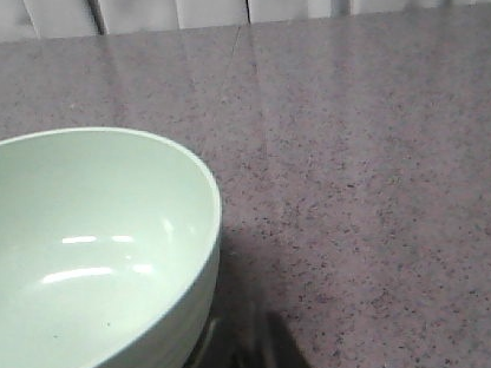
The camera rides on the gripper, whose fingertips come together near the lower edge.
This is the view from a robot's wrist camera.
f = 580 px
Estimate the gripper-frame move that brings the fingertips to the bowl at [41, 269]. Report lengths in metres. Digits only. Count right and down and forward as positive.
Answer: [-0.129, 0.098, 0.231]
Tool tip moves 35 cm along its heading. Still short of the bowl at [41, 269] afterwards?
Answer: Nope.
